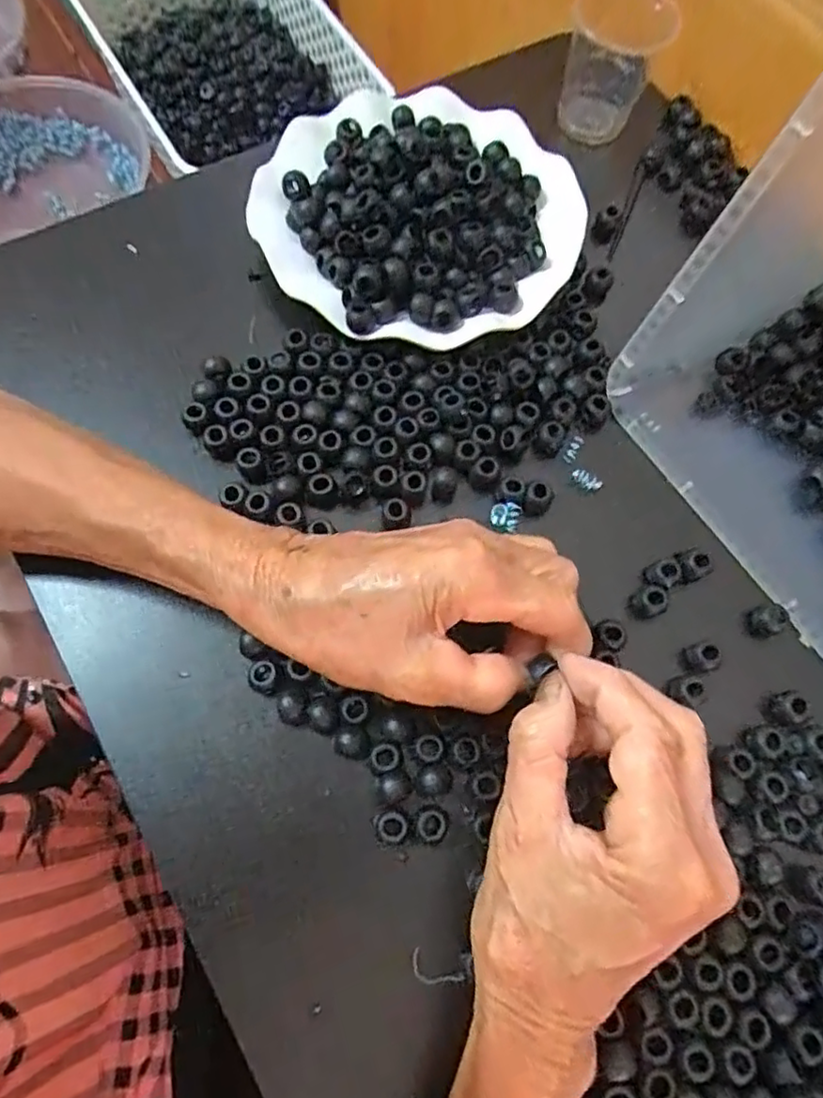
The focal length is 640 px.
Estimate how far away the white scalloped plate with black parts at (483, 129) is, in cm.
35.6
